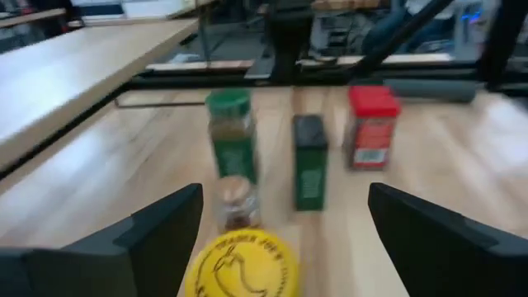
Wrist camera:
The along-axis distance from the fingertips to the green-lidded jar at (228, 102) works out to 14.8 cm.
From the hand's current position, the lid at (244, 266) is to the left.
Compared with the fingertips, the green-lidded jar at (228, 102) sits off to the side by 4.5 cm to the left.
